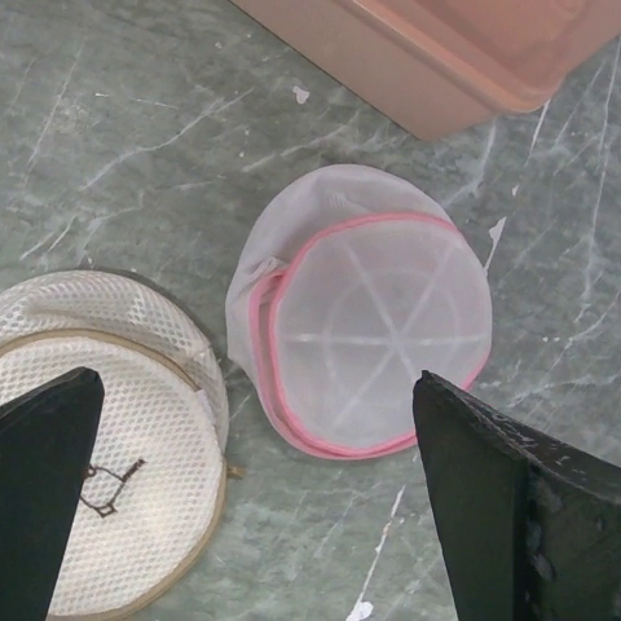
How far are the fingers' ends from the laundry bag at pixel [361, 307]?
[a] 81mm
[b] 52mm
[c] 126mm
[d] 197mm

d

